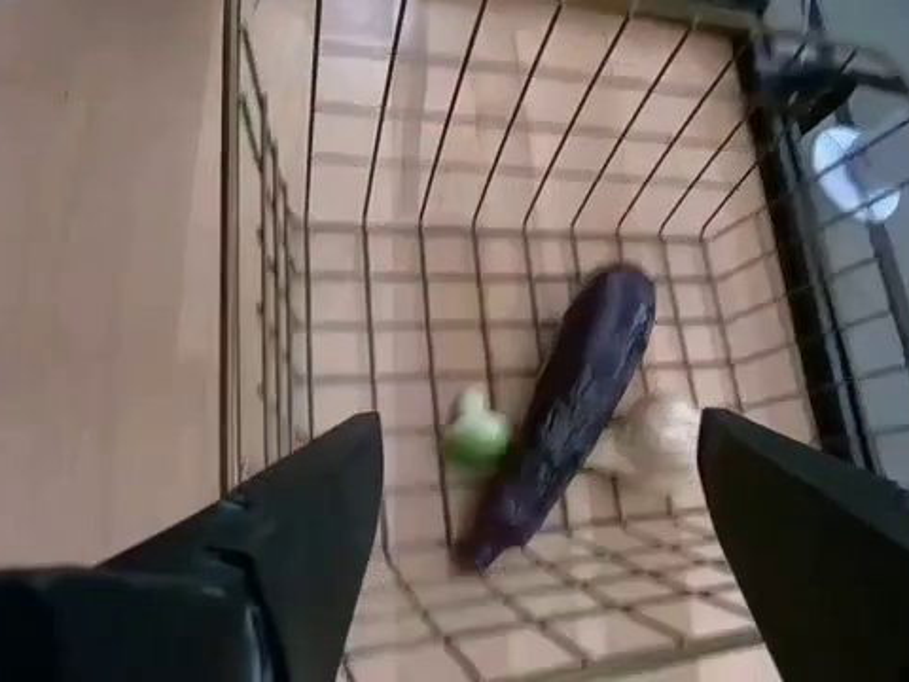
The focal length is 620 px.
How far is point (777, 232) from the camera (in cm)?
38.8
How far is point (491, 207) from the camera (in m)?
0.33
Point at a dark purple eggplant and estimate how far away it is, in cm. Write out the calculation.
Location: (570, 410)
Edge pixels: (503, 552), (635, 267)
Span in pixels = sqrt((635 - 503)^2 + (552 - 267)^2) = 314 px
True span ≈ 14.6 cm
Depth = focal length * true span / span in pixels = 620 * 14.6 / 314 = 28.8 cm
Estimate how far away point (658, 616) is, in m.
0.29
